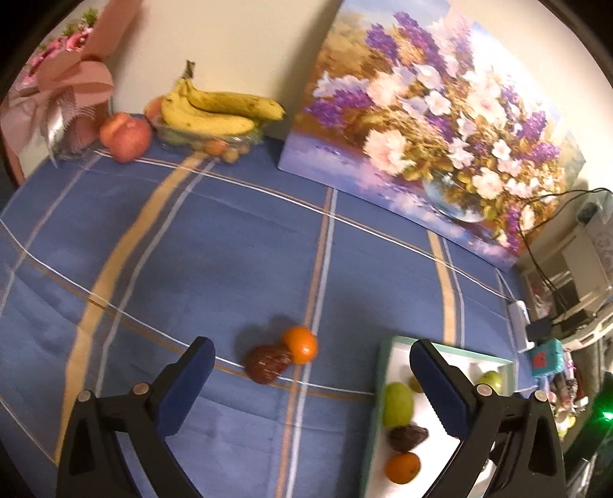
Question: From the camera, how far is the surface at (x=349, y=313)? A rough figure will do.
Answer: 26 centimetres

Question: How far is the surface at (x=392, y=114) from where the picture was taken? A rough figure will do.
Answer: 27 centimetres

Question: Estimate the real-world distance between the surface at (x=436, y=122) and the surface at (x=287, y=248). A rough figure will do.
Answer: 29 centimetres

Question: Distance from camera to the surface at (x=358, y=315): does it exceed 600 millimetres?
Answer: no

